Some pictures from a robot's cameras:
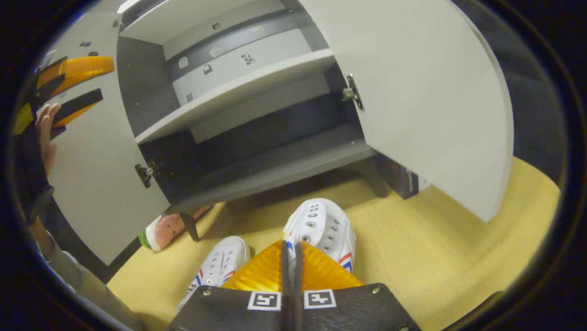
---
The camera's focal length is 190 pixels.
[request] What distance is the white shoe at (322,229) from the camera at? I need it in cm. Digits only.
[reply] 15.8
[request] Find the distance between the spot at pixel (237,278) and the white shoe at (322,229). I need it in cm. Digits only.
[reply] 9.6
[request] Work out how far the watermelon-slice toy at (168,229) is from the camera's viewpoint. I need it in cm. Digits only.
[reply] 39.8
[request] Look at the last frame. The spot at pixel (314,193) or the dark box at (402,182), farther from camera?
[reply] spot at pixel (314,193)
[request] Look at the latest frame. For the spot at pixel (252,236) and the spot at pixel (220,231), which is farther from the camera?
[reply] spot at pixel (220,231)
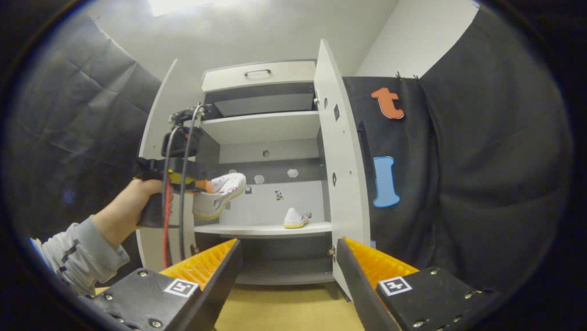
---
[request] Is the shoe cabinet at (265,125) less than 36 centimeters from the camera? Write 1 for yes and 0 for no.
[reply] 0
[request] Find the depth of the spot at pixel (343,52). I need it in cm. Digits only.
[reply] 179.3
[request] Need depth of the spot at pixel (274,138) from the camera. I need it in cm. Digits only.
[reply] 91.0
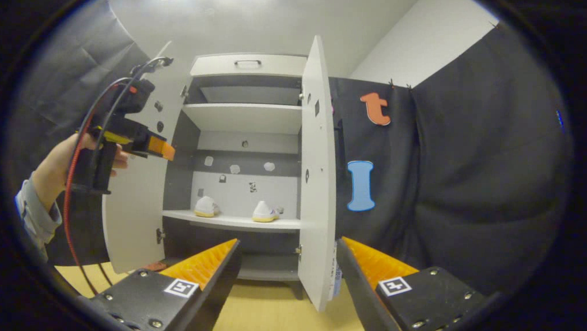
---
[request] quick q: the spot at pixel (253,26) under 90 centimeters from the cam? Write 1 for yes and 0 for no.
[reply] 0
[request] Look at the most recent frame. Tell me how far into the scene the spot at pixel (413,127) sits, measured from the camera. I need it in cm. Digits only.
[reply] 100.6
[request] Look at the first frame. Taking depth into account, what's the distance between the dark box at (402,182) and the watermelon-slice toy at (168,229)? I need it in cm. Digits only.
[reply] 57.4
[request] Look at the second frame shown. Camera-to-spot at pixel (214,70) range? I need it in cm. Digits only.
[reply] 69.5
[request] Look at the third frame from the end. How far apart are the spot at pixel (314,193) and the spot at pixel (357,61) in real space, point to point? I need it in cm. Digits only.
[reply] 33.8
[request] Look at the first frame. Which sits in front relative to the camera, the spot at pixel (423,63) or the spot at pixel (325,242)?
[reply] spot at pixel (423,63)
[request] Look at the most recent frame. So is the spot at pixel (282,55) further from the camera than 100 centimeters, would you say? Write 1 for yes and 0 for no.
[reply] 0
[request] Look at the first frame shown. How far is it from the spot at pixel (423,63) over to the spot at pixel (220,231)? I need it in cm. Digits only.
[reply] 50.6
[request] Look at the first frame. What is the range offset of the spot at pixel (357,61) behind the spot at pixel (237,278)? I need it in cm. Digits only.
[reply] 10.9
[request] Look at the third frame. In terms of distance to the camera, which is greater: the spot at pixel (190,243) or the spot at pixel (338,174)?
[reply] spot at pixel (338,174)
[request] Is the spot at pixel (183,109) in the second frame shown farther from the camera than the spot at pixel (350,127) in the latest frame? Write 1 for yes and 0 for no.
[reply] 0
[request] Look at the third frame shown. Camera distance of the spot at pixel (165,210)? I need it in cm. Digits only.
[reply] 49.7
